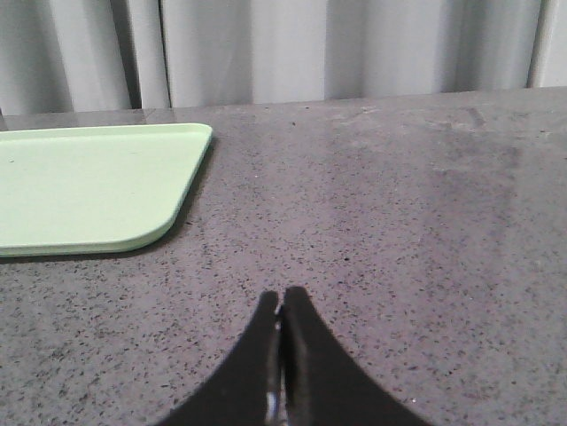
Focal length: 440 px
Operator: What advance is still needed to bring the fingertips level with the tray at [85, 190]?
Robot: 0.268 m
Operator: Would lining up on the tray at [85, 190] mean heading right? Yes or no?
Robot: No
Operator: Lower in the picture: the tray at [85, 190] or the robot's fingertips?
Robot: The robot's fingertips
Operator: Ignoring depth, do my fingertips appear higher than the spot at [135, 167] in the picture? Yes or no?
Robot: No
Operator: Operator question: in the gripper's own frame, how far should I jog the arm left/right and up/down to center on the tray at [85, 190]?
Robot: Left 0.178 m, then down 0.055 m
